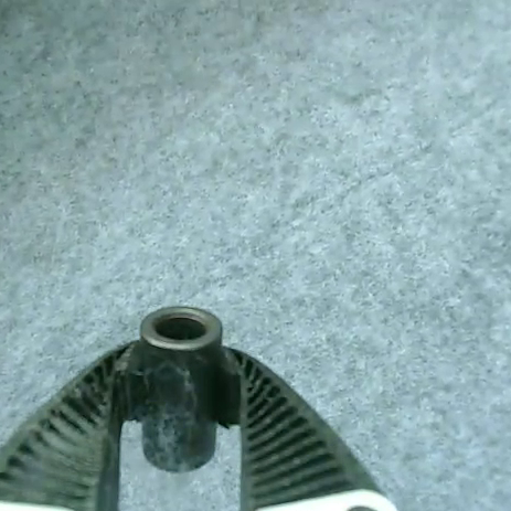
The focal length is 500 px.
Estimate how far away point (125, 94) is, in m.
0.254
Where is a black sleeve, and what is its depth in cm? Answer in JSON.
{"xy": [177, 410], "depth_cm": 11.1}
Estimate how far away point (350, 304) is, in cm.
20.0
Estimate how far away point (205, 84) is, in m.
0.248
